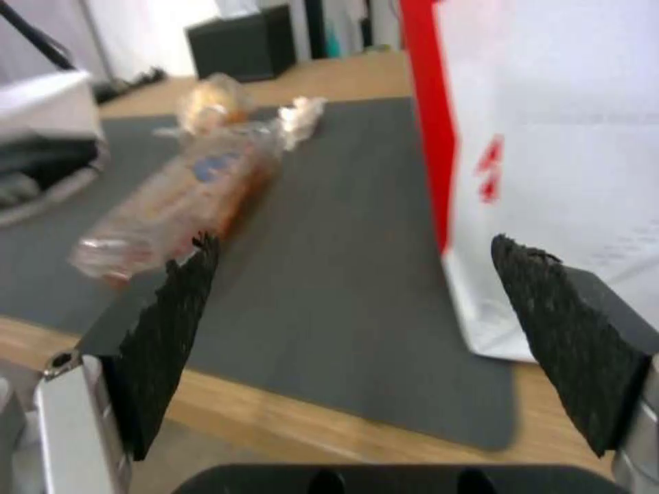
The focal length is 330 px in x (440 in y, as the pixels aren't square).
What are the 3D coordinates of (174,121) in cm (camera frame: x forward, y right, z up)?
(60.2, -28.1, 17.0)

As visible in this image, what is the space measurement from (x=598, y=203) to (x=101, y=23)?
1.22 m

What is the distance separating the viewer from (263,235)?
11.82 inches

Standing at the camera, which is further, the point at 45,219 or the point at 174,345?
the point at 45,219

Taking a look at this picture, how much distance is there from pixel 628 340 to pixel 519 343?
106 millimetres

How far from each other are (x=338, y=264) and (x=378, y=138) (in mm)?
186

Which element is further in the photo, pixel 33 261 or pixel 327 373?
pixel 33 261

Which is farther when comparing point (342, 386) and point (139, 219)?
point (139, 219)

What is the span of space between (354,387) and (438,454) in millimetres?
51

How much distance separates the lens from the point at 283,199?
33.8 cm

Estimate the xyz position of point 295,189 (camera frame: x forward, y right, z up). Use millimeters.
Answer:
(349, -36, 45)

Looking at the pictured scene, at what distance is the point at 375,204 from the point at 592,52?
0.655 ft

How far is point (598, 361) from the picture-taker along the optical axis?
3.07 inches

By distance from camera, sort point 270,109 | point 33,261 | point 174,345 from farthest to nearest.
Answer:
point 270,109 > point 33,261 > point 174,345

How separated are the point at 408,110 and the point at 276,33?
403 millimetres

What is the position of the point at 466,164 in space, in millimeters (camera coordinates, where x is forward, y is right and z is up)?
(158, 65, 29)

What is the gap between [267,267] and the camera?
0.887 ft

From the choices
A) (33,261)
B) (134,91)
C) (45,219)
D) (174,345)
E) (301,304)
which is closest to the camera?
(174,345)

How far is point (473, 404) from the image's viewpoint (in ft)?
0.55

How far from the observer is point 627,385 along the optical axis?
2.80 inches

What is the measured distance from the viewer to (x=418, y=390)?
17.9 centimetres

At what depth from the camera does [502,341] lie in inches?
6.84

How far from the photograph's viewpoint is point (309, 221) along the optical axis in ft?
1.00
